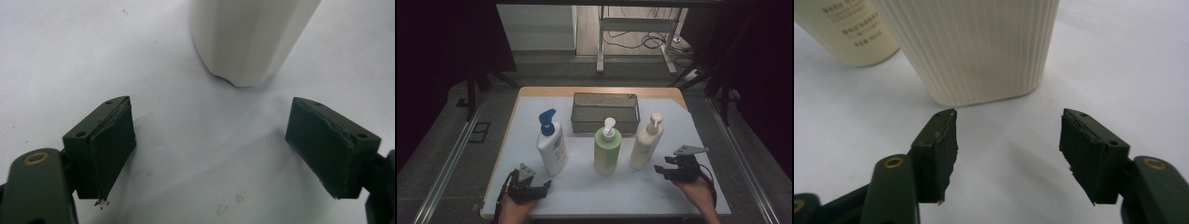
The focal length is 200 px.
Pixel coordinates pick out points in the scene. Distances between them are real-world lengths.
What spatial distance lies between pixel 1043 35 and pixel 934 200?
10.3 centimetres

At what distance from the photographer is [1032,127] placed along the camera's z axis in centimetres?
15.1

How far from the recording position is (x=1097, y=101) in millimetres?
156

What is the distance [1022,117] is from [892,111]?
4.26 inches

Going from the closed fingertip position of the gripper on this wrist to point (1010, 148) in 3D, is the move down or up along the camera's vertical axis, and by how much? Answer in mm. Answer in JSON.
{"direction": "down", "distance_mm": 20}

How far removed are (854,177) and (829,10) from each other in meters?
0.121

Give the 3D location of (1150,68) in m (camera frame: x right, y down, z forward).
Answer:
(0.130, -0.035, 0.165)

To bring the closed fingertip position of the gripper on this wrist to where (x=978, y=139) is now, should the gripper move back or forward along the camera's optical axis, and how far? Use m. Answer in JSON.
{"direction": "forward", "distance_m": 0.039}

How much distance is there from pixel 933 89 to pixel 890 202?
104 millimetres

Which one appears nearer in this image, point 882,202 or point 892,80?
point 882,202

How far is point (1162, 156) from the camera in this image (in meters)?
0.133

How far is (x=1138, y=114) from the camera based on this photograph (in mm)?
148

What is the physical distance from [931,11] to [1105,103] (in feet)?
0.447

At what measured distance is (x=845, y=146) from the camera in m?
0.159

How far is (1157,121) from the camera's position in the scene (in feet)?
0.472

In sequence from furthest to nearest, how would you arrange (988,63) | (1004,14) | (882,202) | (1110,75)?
1. (1110,75)
2. (988,63)
3. (1004,14)
4. (882,202)

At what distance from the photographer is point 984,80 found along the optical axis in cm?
14.1

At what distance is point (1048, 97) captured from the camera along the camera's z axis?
16.1 cm

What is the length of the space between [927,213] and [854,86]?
13.5cm

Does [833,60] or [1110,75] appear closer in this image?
[1110,75]

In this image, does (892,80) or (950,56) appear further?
(892,80)

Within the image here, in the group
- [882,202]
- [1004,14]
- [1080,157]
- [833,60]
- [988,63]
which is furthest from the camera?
[833,60]

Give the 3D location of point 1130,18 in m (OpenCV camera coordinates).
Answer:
(0.133, -0.089, 0.192)

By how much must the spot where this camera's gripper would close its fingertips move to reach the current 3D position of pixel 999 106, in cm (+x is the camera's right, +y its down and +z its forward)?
(-0.2, -1.1, 5.0)

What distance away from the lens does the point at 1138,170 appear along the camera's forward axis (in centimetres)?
6.2

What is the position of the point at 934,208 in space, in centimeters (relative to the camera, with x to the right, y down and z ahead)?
(-3.7, 6.3, 13.2)

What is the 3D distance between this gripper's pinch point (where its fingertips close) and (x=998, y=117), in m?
0.045
